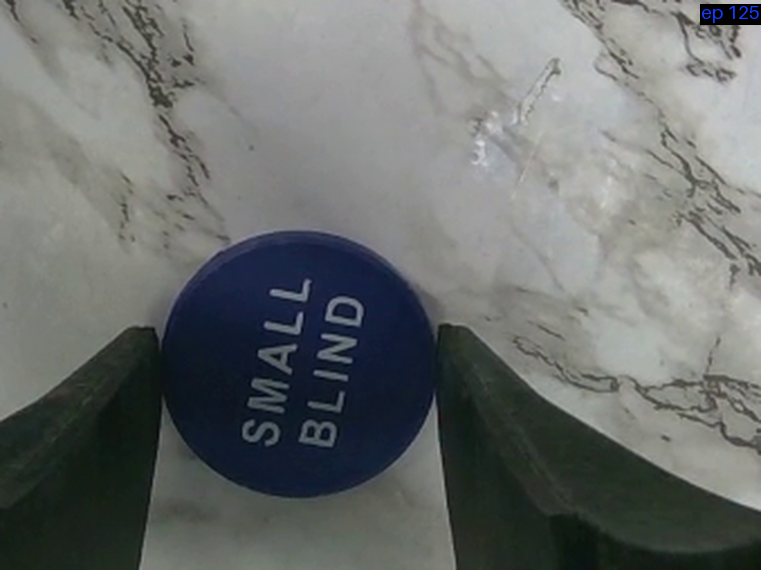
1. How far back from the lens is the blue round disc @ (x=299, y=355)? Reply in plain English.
Looks like 14.7 centimeters.
